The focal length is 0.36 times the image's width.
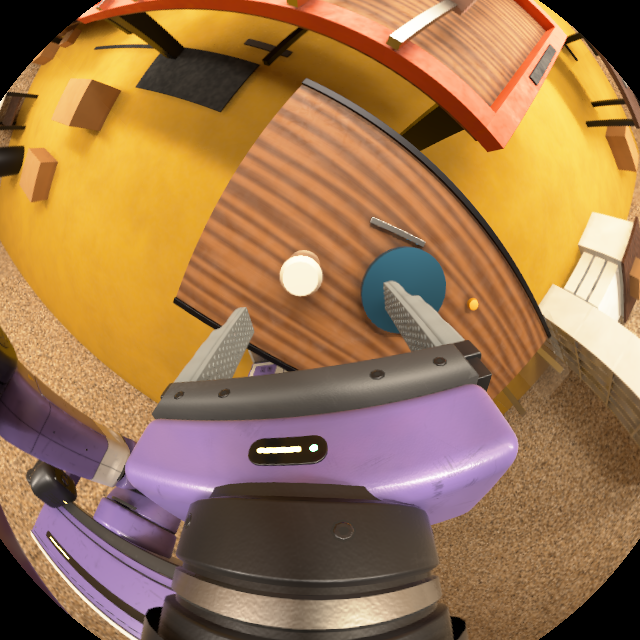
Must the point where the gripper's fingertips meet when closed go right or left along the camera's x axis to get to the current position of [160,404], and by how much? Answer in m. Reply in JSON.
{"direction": "left", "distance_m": 0.056}

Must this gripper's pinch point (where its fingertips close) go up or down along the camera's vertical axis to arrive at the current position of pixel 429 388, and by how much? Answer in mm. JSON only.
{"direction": "down", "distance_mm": 28}

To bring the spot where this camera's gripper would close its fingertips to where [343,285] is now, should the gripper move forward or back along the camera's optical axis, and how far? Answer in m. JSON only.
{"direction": "forward", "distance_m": 0.468}

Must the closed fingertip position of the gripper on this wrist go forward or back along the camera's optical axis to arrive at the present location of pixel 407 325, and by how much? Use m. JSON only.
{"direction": "back", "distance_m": 0.056}

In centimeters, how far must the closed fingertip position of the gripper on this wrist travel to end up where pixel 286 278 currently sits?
34.4

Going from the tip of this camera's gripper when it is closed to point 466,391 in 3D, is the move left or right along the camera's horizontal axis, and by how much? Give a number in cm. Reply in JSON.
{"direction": "right", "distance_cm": 4.2}

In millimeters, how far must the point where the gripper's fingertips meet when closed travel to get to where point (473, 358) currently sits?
128

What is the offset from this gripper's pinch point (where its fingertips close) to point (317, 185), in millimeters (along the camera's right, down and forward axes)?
(-3, -336, 347)

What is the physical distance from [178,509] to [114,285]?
7.644 ft

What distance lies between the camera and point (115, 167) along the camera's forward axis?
1.052 meters

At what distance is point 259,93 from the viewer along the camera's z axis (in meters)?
0.945

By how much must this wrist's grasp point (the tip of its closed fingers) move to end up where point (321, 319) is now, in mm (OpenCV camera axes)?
(8, 8, 515)

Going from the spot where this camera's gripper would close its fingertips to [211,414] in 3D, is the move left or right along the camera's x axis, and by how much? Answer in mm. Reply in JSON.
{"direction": "left", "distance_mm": 30}

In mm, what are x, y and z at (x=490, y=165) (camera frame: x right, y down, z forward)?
(1232, -1117, 1103)

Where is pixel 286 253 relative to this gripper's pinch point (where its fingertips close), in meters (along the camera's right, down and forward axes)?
(-0.088, -0.171, 0.427)

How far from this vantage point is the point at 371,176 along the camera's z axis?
51.9cm

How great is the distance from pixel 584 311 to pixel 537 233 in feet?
2.655

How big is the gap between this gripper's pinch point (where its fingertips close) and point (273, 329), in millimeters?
550

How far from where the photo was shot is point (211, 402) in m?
0.068

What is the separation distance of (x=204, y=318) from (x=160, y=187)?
4.261ft
